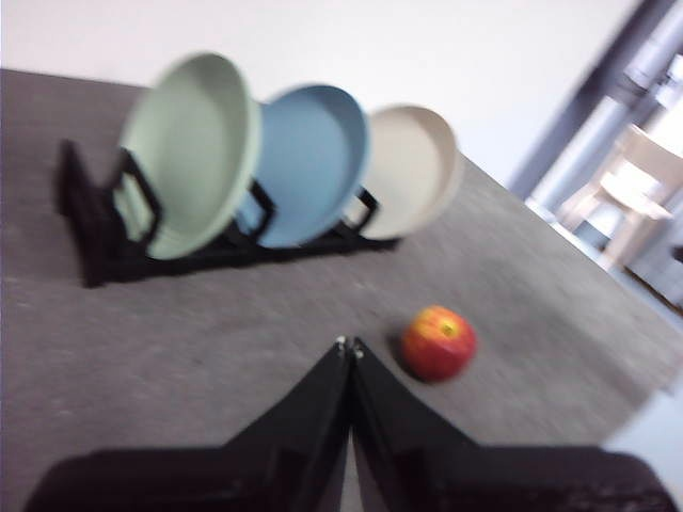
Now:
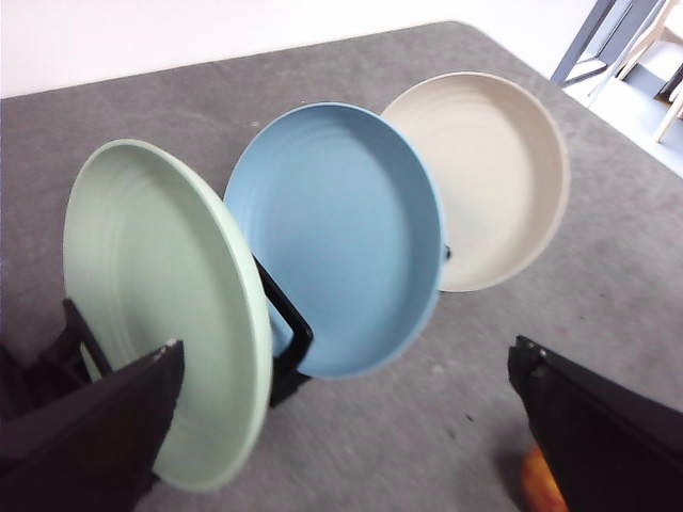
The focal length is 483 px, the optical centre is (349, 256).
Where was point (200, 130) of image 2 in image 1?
hidden
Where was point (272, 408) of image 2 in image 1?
[235, 266]
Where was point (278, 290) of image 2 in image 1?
[256, 182]
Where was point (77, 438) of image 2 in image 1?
on the gripper
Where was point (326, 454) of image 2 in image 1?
[267, 299]
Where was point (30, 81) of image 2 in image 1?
[105, 66]
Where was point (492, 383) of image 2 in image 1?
on the gripper
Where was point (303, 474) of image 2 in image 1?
[249, 303]
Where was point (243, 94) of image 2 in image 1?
hidden
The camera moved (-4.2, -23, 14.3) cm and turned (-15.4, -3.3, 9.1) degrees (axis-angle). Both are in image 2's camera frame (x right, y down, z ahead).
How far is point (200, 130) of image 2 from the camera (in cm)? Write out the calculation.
Match in image 1: hidden, so can't triangulate
Depth ~ 55.6 cm
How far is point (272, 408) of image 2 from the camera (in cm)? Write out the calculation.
Match in image 1: (235, 266)
Lens distortion: small
Corrected for the turn = (235, 266) rotated by (15.4, 3.3, -9.1) degrees = (254, 151)
Parallax in y = 151 - 408 = -257 px
Pixels from centre = 151 - 256 = -105 px
Depth = (focal length * move down - pixels from centre * move ahead) / parallax = (483 * (-23) - (-105) * 14.3) / (-257) = (-11109 - (-1501.5)) / (-257) = -9607.5 / (-257) = 37.4 cm
